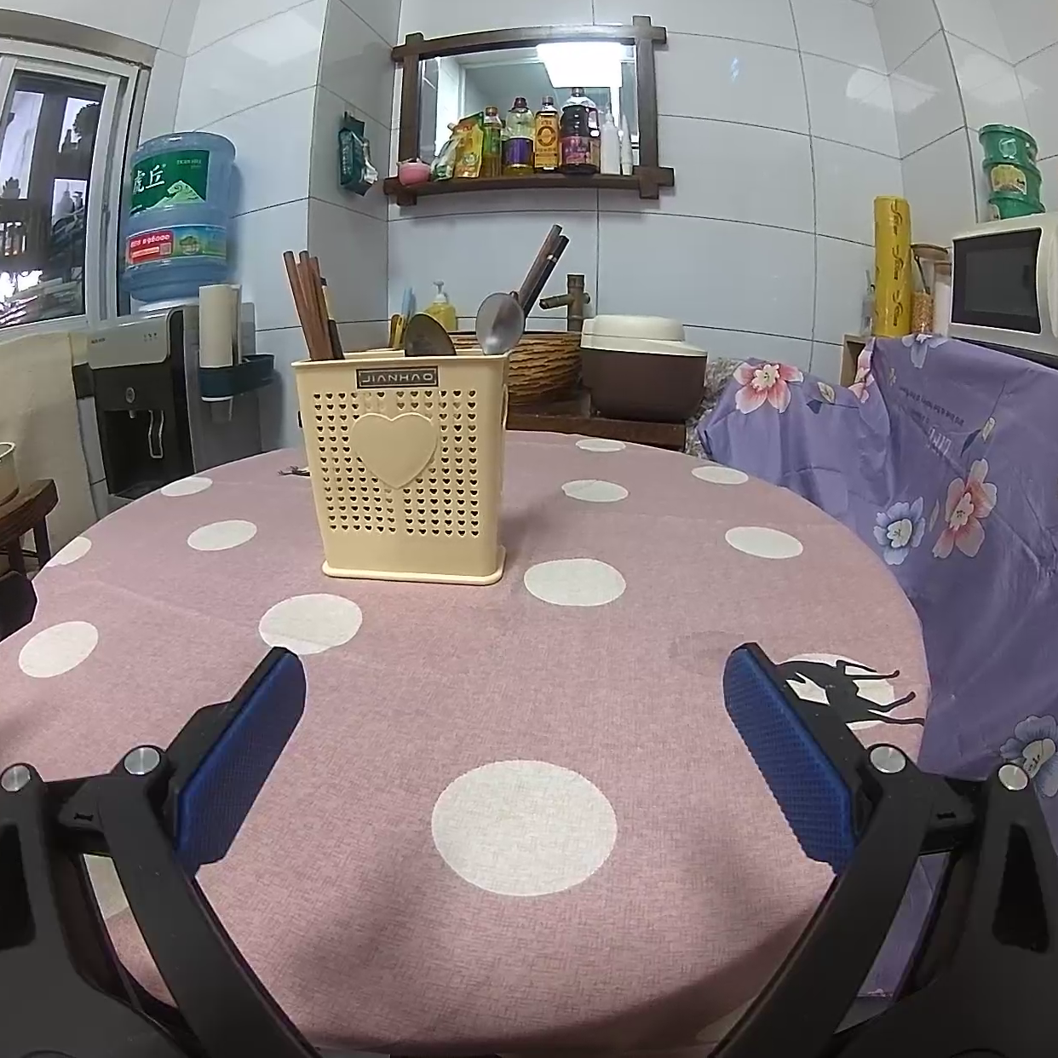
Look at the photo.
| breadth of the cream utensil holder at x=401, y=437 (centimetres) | 13.2 |
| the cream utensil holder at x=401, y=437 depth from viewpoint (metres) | 0.326 |
